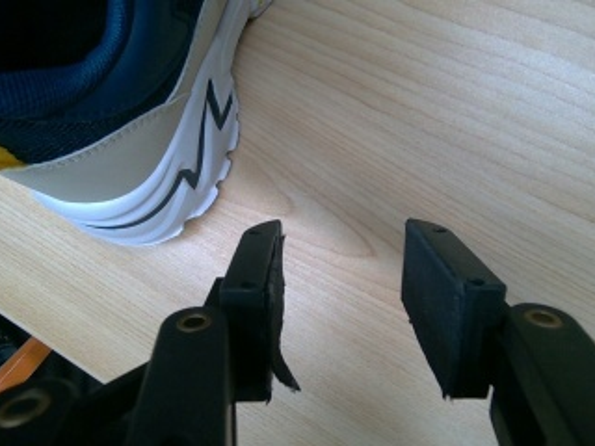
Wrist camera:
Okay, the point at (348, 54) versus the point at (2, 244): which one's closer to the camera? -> point at (348, 54)
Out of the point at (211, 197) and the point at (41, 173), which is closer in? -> point at (41, 173)
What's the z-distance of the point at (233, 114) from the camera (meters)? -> 0.171
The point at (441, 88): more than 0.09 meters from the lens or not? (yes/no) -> Yes
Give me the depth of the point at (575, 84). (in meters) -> 0.152
